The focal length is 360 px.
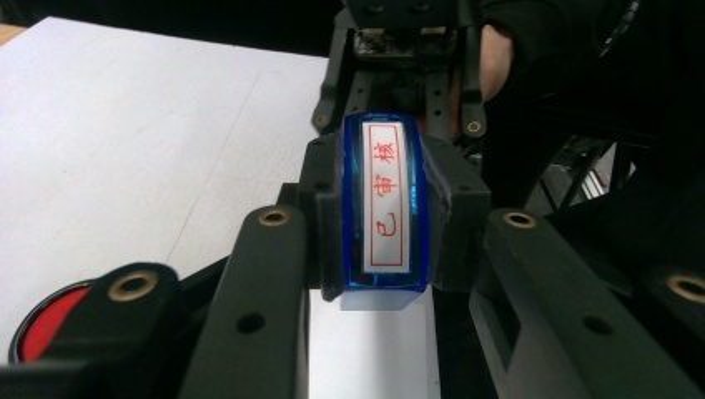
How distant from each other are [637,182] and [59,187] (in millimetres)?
497

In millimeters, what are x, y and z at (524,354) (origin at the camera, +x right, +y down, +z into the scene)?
(29, 26, 60)

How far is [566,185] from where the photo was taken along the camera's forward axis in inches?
41.46

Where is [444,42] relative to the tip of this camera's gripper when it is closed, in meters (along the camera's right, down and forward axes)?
(0.038, -0.068, 0.059)

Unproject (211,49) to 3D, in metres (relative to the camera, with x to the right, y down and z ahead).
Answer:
(-0.187, -0.201, 0.478)

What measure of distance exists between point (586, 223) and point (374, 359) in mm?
262

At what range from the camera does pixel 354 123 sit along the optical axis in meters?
0.108

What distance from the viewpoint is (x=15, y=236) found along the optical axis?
265 millimetres

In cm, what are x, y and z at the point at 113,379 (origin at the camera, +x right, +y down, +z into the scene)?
(-3.0, 2.3, 4.5)

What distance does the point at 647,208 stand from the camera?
0.287 metres

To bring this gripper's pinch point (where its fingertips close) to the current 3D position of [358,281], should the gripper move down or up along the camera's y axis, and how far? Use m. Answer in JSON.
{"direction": "down", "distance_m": 0.026}

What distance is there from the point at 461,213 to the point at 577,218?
0.350 m

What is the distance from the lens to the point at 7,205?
282 mm

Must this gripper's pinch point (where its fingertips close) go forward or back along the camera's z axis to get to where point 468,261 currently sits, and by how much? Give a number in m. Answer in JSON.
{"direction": "back", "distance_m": 0.020}

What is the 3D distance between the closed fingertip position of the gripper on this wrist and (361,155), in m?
0.012

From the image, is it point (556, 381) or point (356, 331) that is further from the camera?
point (356, 331)

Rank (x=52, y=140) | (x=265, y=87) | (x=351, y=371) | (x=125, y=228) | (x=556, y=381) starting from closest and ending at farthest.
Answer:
(x=556, y=381)
(x=351, y=371)
(x=125, y=228)
(x=52, y=140)
(x=265, y=87)

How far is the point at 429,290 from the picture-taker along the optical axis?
10.84 inches

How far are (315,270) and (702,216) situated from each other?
0.282m

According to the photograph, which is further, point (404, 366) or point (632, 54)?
point (632, 54)

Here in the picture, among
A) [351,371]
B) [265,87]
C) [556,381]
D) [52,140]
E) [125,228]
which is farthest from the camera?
[265,87]

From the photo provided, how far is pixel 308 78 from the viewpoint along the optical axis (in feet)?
1.492

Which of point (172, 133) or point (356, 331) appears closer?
point (356, 331)

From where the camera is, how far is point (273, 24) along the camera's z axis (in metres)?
0.558

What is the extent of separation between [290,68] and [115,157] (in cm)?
23.3

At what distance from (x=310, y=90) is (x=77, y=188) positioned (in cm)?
25.7

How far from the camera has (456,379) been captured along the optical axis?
234 millimetres
